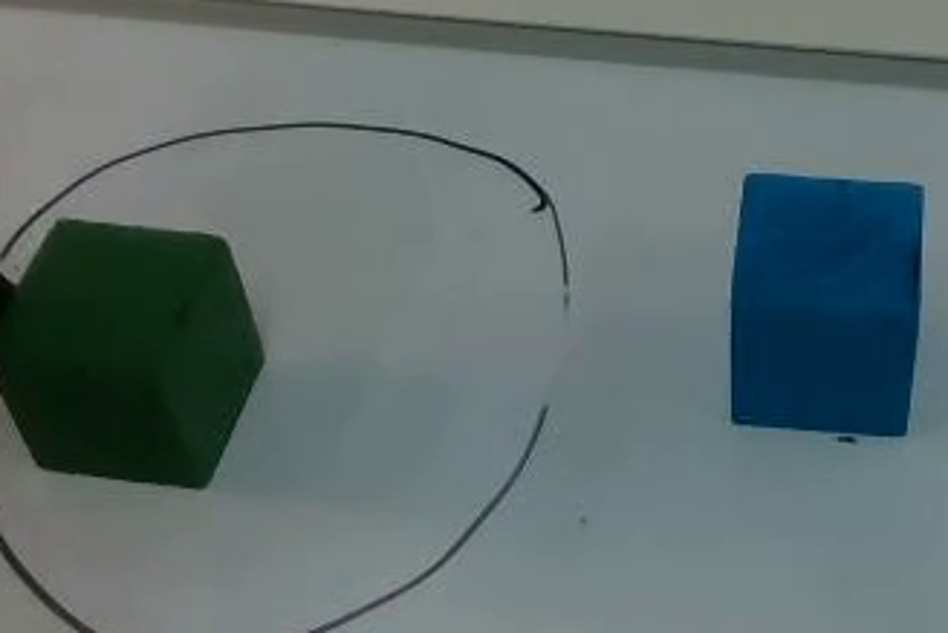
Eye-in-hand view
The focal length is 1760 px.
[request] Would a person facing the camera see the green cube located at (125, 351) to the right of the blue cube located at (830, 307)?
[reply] yes
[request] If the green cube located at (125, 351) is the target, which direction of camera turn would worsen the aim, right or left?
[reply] right
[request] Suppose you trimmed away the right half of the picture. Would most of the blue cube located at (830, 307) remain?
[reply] no
